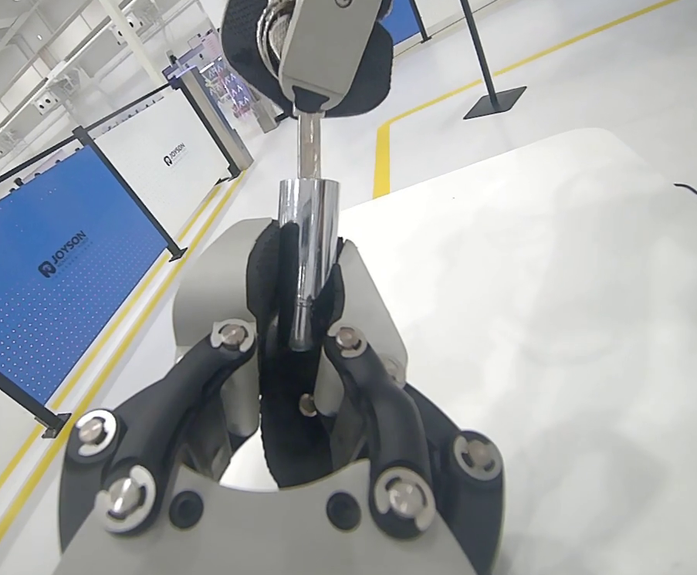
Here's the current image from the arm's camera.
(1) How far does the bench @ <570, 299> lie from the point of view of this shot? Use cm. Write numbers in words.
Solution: Forty centimetres.
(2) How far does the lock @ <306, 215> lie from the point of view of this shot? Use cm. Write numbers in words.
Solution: Ten centimetres.
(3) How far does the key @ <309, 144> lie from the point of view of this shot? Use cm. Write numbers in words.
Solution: Eleven centimetres.
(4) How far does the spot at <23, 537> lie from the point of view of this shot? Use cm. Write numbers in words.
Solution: One hundred twenty-four centimetres.
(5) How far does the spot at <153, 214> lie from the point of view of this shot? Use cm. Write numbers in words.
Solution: Two hundred sixty-nine centimetres.
